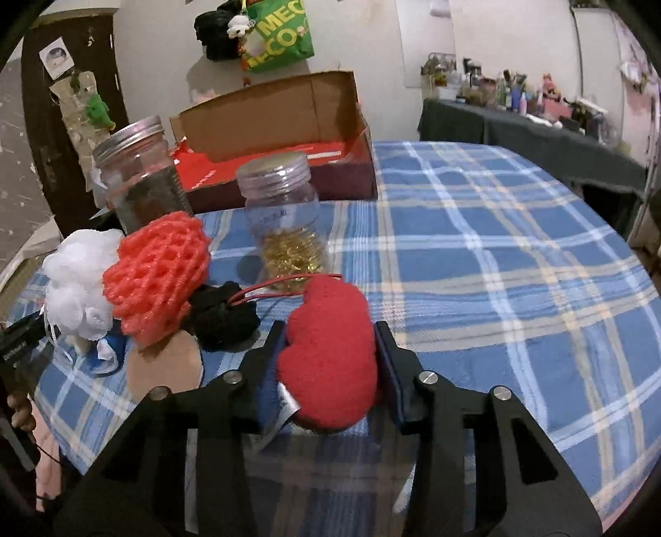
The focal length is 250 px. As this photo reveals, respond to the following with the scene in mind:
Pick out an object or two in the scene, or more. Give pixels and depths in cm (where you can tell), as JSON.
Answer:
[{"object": "red heart plush", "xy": [331, 355], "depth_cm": 9.2}, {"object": "white mesh pouf", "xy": [79, 285]}, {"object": "metal-lidded jar", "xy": [141, 178], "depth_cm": 12.5}, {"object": "coral foam net", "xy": [157, 277]}, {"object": "black scrunchie", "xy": [223, 318], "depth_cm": 11.7}, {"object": "tan disc", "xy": [165, 364], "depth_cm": 10.8}]

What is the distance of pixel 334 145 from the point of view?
0.422m

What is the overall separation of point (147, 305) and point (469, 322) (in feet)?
0.531

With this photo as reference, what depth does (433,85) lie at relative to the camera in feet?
3.202

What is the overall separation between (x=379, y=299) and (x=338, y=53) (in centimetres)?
134.2

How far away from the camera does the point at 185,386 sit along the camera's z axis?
0.336 ft

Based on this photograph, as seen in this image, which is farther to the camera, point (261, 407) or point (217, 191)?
point (217, 191)

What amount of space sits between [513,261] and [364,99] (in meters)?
1.283

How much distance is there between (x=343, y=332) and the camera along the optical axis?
0.100 meters

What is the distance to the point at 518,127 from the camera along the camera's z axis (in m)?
0.528

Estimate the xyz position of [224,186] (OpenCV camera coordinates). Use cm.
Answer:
(-10.1, -7.5, 22.8)

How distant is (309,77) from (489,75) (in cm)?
125.1

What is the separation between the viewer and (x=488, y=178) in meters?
0.259

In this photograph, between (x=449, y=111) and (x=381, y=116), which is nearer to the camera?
(x=449, y=111)

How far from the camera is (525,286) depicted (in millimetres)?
125

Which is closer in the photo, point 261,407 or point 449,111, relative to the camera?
point 261,407

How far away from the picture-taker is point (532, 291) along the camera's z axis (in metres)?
0.121

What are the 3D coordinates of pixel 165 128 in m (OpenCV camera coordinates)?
(-1.036, -0.863, 1.214)
